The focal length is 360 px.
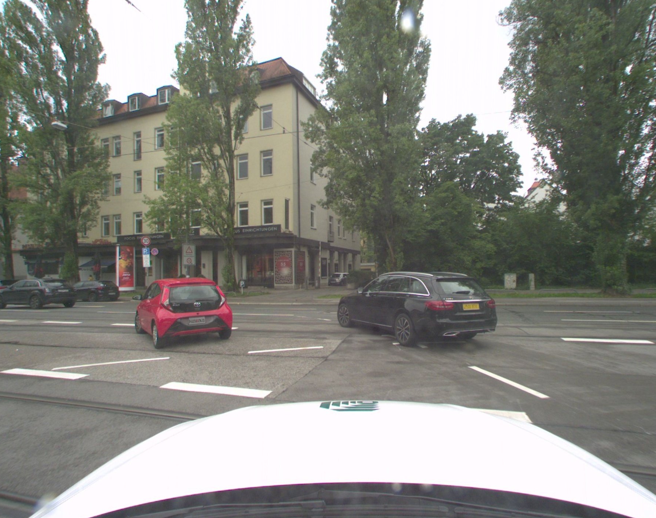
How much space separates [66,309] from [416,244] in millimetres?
22346

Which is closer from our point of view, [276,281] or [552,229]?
[552,229]

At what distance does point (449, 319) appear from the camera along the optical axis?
19.3 feet

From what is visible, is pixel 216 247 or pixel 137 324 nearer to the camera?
pixel 137 324

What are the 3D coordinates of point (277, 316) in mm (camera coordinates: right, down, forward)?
(-1702, 1962, 12411)

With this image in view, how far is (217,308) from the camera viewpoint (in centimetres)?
795

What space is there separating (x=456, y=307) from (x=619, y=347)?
328 centimetres

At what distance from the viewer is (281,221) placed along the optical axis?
102ft

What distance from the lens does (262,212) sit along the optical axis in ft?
105

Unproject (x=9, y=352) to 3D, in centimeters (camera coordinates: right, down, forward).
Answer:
(-659, 192, 770)

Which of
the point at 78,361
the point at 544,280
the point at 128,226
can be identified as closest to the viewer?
the point at 78,361

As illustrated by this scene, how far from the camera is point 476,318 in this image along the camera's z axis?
20.3 ft

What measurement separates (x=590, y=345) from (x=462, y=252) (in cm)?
1958

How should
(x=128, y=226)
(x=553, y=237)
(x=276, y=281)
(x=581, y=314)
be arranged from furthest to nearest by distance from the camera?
1. (x=128, y=226)
2. (x=276, y=281)
3. (x=553, y=237)
4. (x=581, y=314)

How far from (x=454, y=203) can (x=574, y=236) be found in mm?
8155

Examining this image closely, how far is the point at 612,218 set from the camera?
1682 cm

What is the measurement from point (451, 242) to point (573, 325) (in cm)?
1770

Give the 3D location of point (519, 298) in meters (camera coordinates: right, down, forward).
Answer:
(9.66, 1.97, 17.54)

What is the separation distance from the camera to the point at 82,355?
714 cm

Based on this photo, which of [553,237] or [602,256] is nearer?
[602,256]

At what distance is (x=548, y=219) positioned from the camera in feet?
78.1

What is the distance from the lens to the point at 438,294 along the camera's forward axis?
6.40 metres

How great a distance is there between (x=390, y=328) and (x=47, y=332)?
957 cm
